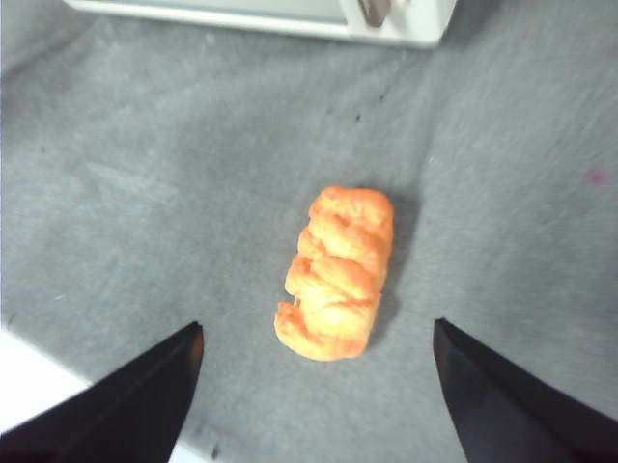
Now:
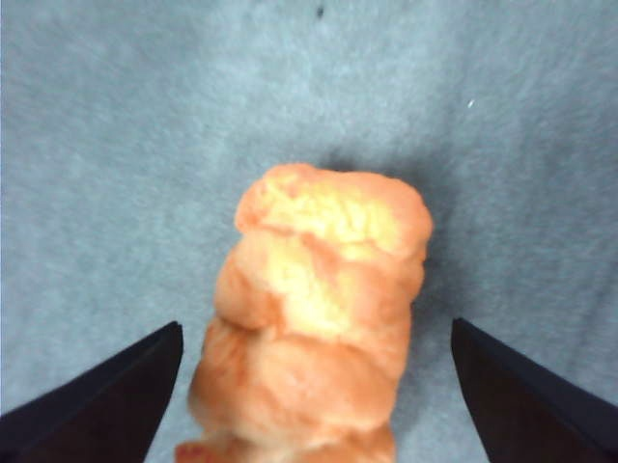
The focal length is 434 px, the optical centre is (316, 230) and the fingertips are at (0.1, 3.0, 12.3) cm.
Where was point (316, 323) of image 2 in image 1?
[338, 250]
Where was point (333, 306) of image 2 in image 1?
[345, 242]
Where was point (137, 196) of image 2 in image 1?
[267, 208]
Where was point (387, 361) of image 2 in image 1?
[368, 267]
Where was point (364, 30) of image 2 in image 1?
[379, 125]
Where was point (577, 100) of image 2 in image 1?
[489, 155]
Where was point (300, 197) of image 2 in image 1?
[335, 199]
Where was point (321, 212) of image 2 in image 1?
[343, 205]
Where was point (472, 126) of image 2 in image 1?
[431, 170]
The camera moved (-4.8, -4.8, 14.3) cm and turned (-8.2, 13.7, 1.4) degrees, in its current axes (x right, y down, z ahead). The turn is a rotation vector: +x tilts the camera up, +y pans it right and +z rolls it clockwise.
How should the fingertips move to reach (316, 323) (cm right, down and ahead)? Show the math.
Match in image 1: (338, 250)
Lens distortion: small
With the camera's turn undone = (338, 250) rotated by (8.2, -13.7, -1.4) degrees = (233, 188)
Parallax in y = 188 − 323 = -135 px
Pixels from centre = 188 − 230 = -42 px
Depth = (focal length × move down − pixels from centre × move ahead) / parallax = (434 × (-4.8) − (-42) × 14.3) / (-135) = (-2083.2 − (-600.6)) / (-135) = -1482.6 / (-135) = 11.0 cm
Right of the camera = (x − centre x) × depth / focal length = (316 − 316) × 11.0 / 434 = 0.0 cm
Down from the camera = (y − centre y) × depth / focal length = (323 − 230) × 11.0 / 434 = 2.4 cm
Offset = (right, down, depth) − fingertips = (0.0, 2.4, 11.0) − (0.1, 3.0, 12.3) = (-0.1, -0.6, -1.3) cm
Would the fingertips close on that exact spot? maybe
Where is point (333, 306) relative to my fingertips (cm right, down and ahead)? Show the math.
Match in image 1: (345, 242)
Lens distortion: small
With the camera's turn undone = (345, 242) rotated by (8.2, -13.7, -1.4) degrees = (240, 180)
Parallax in y = 180 − 306 = -126 px
Pixels from centre = 180 − 230 = -50 px
Depth = (focal length × move down − pixels from centre × move ahead) / parallax = (434 × (-4.8) − (-50) × 14.3) / (-126) = (-2083.2 − (-715)) / (-126) = -1368.2 / (-126) = 10.9 cm
Right of the camera = (x − centre x) × depth / focal length = (333 − 316) × 10.9 / 434 = 0.4 cm
Down from the camera = (y − centre y) × depth / focal length = (306 − 230) × 10.9 / 434 = 1.9 cm
Offset = (right, down, depth) − fingertips = (0.4, 1.9, 10.9) − (0.1, 3.0, 12.3) = (0.3, -1.1, -1.4) cm
Would the fingertips close on that exact spot? maybe
